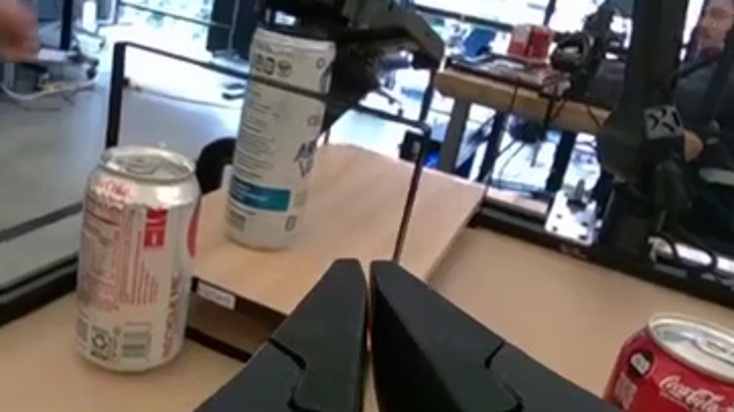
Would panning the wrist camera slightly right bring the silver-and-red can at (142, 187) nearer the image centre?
no
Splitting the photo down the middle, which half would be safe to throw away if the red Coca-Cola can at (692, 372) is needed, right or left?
left
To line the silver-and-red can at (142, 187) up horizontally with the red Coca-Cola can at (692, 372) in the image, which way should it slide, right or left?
right
